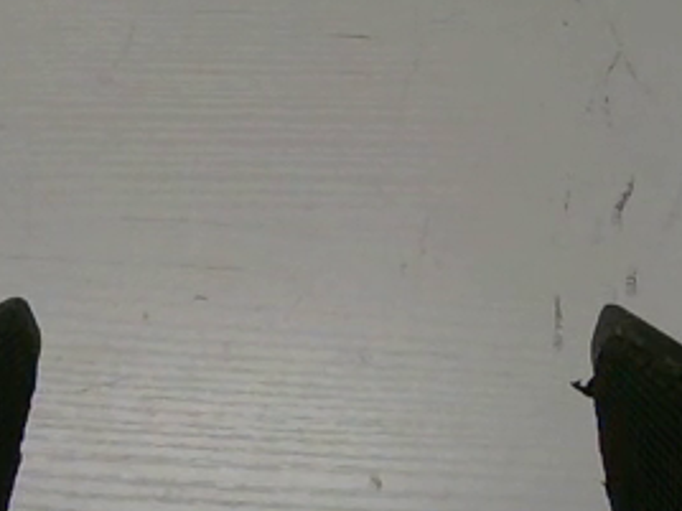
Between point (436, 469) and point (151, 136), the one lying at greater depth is point (151, 136).
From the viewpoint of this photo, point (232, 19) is 32 cm away.
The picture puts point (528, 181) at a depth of 29 cm.
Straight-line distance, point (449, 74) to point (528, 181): 4 cm.
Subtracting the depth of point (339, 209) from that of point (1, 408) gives -15 cm.
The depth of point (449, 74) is 31 cm.
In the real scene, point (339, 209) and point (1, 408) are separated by 16 cm, point to point.
